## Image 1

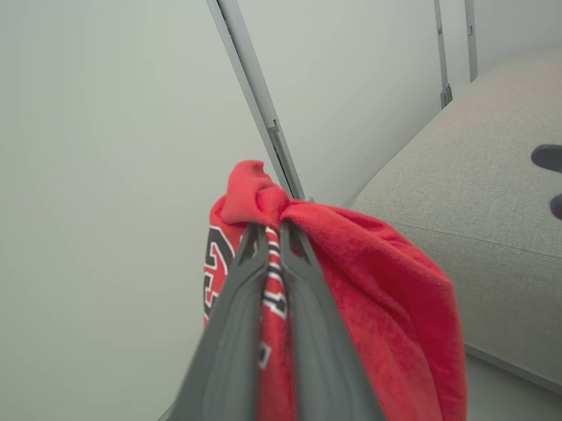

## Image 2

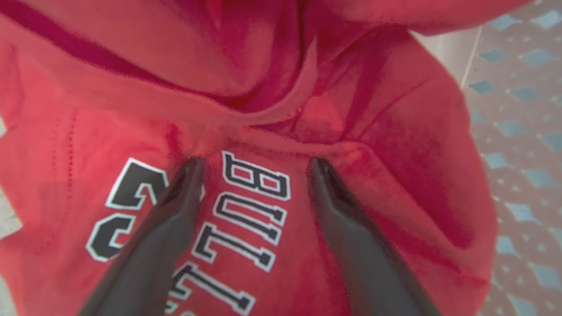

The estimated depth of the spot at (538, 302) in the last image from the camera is 8cm.
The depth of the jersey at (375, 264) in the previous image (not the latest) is 10cm.
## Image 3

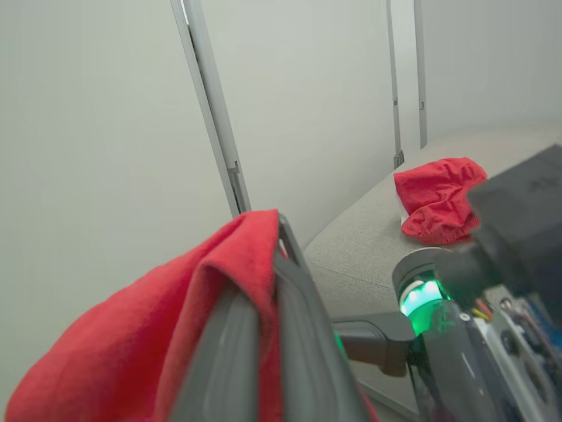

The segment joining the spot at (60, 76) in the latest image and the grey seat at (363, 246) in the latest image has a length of 61cm.
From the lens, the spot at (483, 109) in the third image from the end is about 67cm away.
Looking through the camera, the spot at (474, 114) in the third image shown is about 127cm away.
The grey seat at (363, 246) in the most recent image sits 54cm from the camera.
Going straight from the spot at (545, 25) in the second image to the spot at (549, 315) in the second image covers 8cm.
